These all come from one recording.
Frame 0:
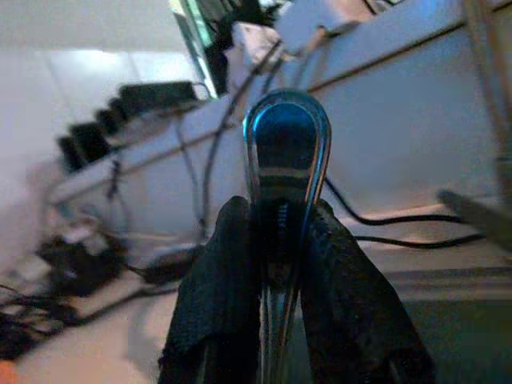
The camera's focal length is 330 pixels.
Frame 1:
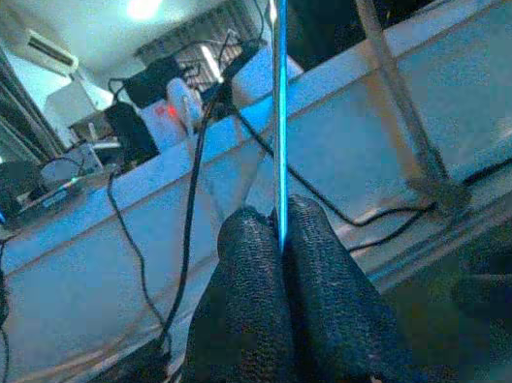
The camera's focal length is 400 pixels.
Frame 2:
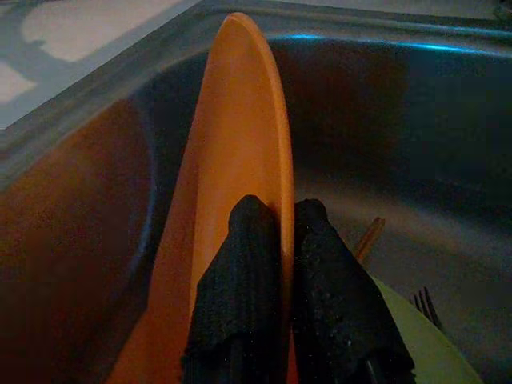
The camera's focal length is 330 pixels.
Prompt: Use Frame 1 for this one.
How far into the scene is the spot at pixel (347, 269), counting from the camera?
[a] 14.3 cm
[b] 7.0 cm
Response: [b]

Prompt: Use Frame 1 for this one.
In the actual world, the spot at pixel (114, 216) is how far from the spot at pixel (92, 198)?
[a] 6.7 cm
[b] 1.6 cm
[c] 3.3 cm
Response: [c]

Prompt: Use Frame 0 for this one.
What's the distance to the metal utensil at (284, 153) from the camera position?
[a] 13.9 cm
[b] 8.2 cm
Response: [b]

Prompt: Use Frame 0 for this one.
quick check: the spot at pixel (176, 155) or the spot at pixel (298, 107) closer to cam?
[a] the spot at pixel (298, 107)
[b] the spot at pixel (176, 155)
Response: [a]

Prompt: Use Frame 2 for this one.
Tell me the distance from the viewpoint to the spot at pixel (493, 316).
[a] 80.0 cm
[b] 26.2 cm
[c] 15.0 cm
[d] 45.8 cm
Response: [b]

